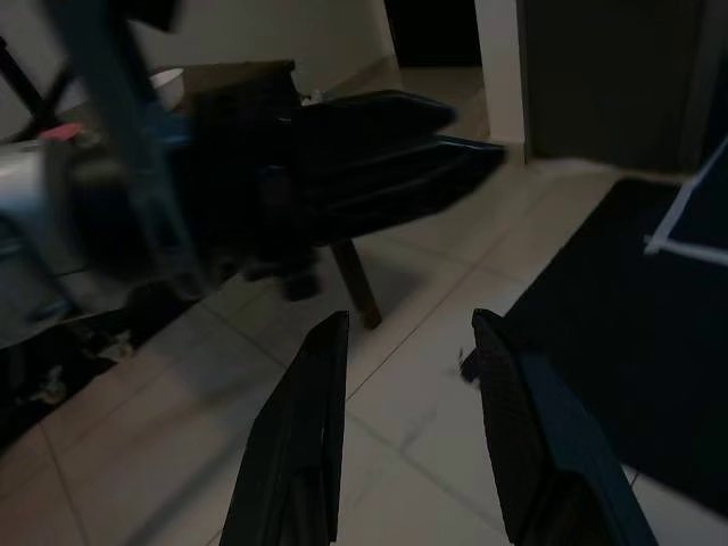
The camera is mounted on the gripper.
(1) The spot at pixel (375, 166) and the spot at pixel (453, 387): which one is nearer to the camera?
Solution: The spot at pixel (375, 166)
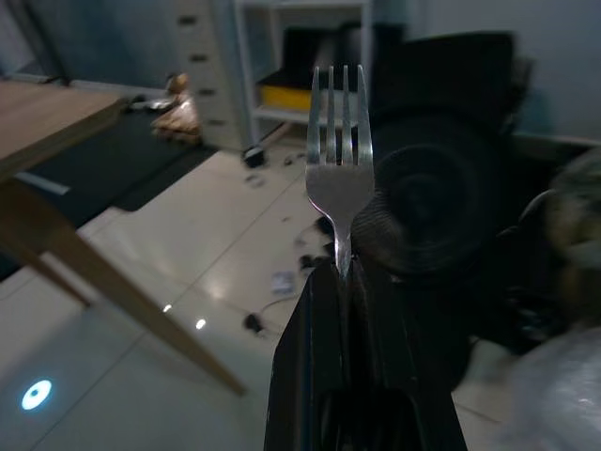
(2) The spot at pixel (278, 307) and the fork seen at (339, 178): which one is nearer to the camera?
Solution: The fork seen at (339, 178)
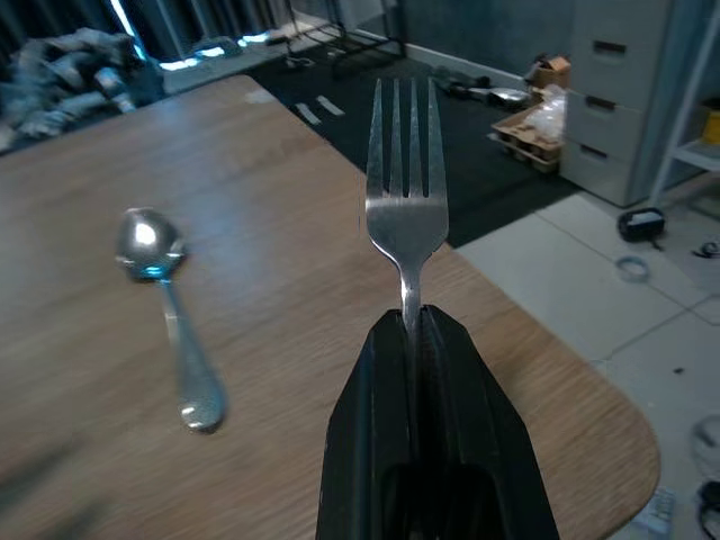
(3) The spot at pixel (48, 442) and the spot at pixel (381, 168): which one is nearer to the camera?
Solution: The spot at pixel (381, 168)
